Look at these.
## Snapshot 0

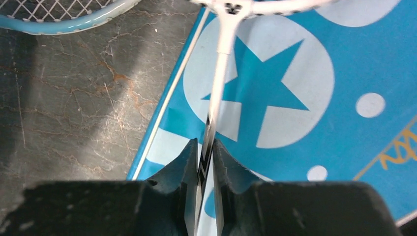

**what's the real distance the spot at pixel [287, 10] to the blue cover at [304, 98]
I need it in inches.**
2.3 inches

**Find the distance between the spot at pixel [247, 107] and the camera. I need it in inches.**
6.0 inches

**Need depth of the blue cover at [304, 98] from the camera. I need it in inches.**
5.8 inches

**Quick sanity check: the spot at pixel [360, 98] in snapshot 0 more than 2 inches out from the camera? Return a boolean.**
true

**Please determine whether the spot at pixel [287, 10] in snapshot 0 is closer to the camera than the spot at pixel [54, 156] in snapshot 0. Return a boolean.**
true

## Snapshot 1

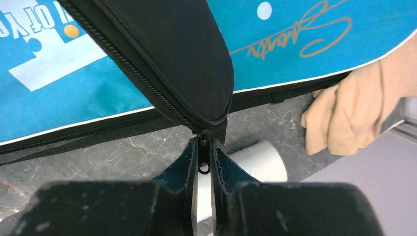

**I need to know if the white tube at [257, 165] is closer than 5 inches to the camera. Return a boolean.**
false

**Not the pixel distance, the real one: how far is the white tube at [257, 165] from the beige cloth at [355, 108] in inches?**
6.6 inches

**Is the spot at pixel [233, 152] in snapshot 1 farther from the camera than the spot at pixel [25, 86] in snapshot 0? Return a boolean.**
true

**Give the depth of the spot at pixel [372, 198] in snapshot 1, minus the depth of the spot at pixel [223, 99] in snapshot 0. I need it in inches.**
7.8 inches

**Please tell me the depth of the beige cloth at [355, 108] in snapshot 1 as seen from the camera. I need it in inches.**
12.0 inches

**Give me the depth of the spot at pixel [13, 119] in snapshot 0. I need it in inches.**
6.9 inches

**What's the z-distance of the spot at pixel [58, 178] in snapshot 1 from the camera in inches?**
10.2 inches

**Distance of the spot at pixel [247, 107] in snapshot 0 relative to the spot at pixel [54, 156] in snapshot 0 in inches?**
6.6 inches

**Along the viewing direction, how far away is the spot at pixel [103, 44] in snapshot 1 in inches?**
2.9 inches

